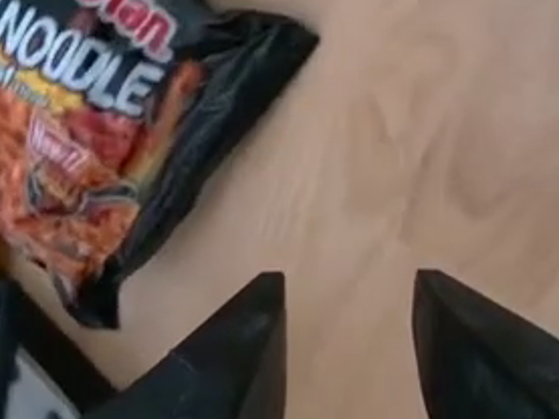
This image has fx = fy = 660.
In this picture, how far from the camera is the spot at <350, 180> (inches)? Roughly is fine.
8
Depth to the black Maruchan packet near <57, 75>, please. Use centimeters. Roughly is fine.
21
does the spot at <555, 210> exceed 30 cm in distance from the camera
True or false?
False.
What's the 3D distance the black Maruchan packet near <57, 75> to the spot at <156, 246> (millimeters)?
65
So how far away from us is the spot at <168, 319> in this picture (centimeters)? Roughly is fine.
25
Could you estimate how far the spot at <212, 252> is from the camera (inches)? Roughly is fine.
9
